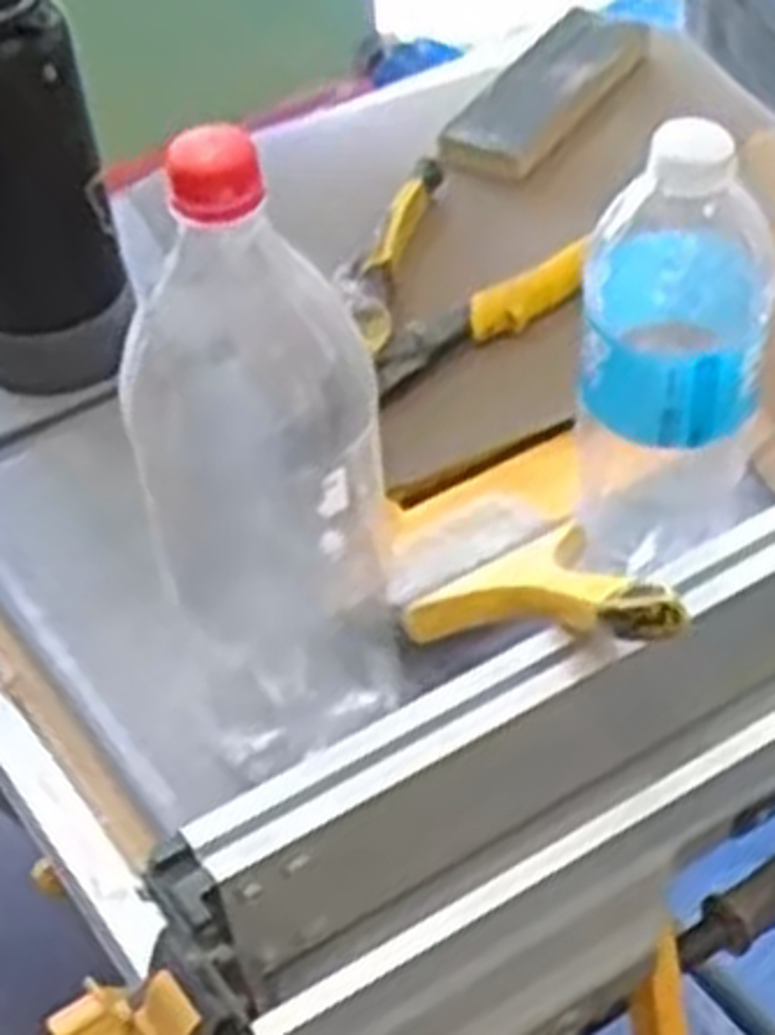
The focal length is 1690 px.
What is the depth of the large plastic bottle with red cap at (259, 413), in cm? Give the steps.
Edge pixels: (177, 137), (341, 737)
Actual span ≈ 24.5 cm
Span in pixels = √((341 - 177)² + (737 - 137)²) = 622 px
Distance from the camera = focal length · actual span / span in pixels = 1690 · 24.5 / 622 = 66.6 cm
